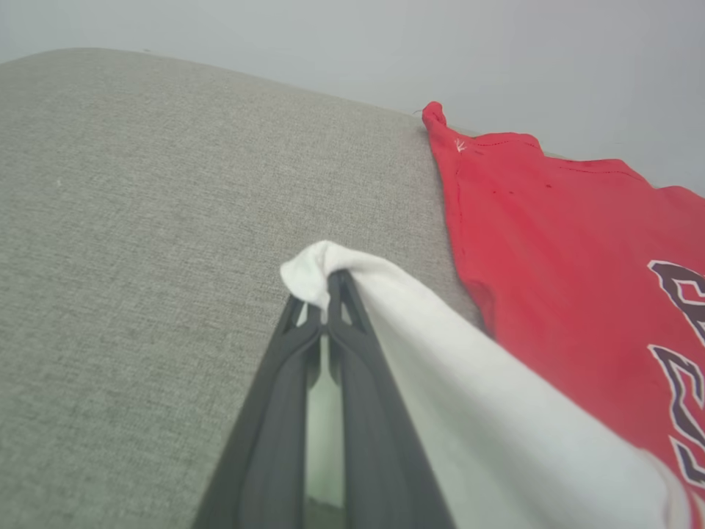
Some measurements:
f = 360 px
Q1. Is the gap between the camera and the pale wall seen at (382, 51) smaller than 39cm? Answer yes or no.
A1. no

